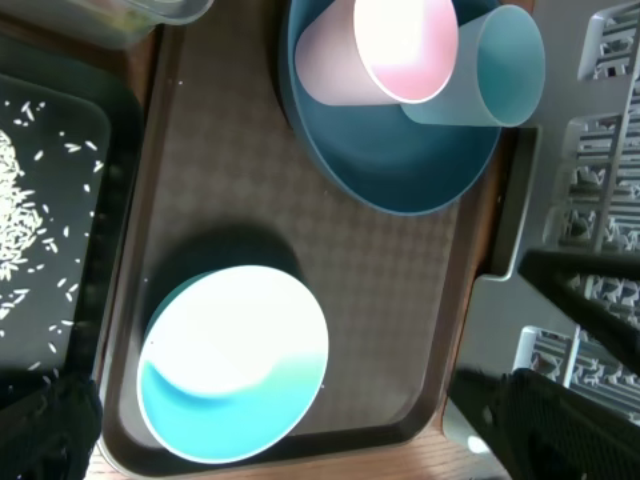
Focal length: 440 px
from the fingertips, is the blue plate at (x=404, y=164) under 0.6 m away
Return JSON.

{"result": true}

The pinkish cup: how far above or below the gripper axis, as the wrist camera sees it (metres)? Return JSON. Positive means down.

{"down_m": -0.062}

how far do the fingers have to go forward to get to the pinkish cup
Use metres. Return JSON.

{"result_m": 0.218}

Right or left: which way to slide the gripper toward the pinkish cup? Return JSON.

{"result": "right"}

